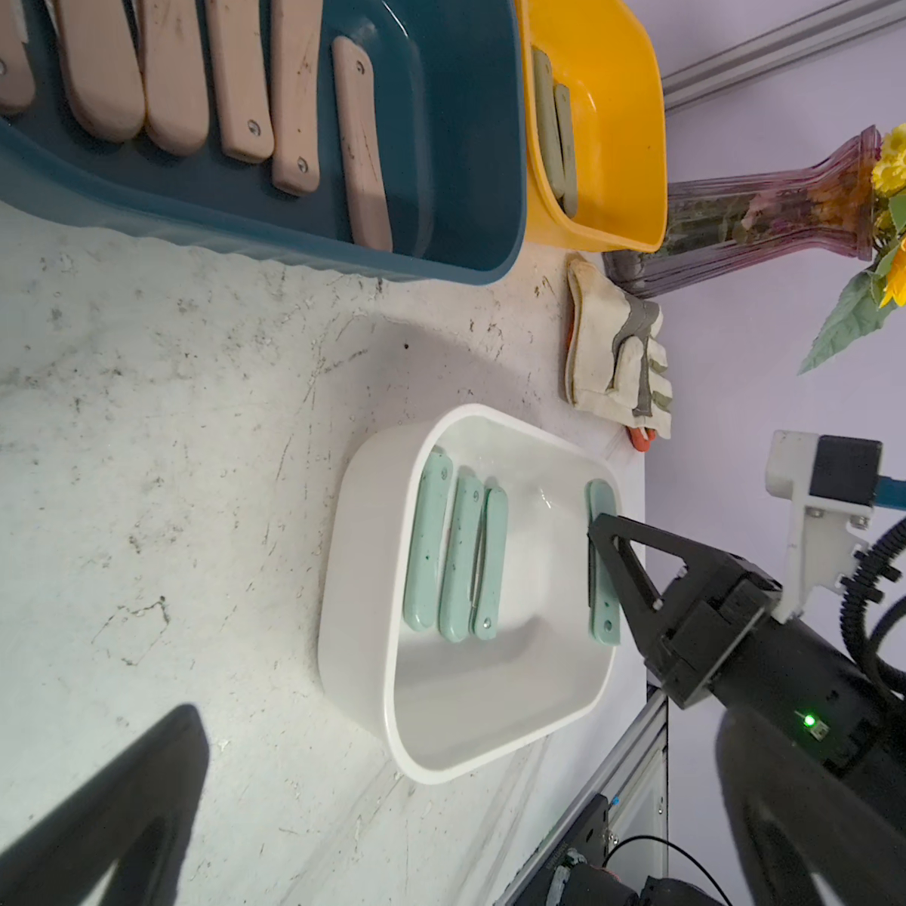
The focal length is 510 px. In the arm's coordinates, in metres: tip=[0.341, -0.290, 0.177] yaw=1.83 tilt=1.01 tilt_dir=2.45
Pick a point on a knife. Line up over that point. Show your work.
Knife: at (600, 494)
Spot straight below the gripper: (137, 604)
Error right in the image ≈ 0.261 m
Error up in the image ≈ 0.030 m
Image right, in the arm's axes = (cos(yaw), sin(yaw)) = (cos(1.83), sin(1.83)) = (-0.256, 0.967)
Image up, in the arm's axes = (-sin(yaw), cos(yaw)) = (-0.967, -0.256)
Move = error right * image right + error up * image up = 0.261 * (-0.256, 0.967) + 0.030 * (-0.967, -0.256) = (-0.096, 0.245) m
Target = tip + move = (0.341, -0.290) + (-0.096, 0.245) = (0.245, -0.045) m
Distance to move = sqrt((-0.096)^2 + 0.245^2) = 0.263 m
Lined up before the move (within 0.02 m)? 0.263 >= 0.02, so no
